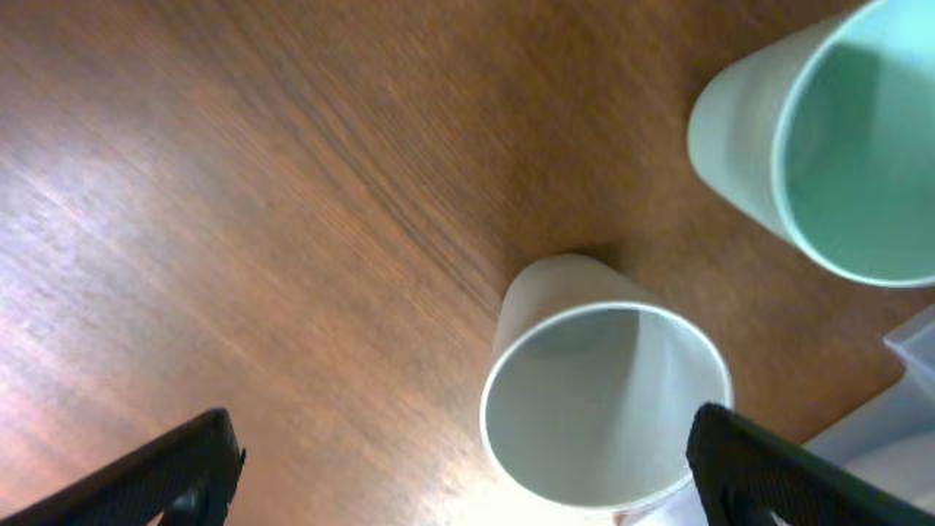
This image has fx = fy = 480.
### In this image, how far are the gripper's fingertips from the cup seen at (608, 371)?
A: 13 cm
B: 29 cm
A

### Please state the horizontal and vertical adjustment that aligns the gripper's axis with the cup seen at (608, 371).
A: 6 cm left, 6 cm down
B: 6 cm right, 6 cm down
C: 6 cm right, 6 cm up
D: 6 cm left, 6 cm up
B

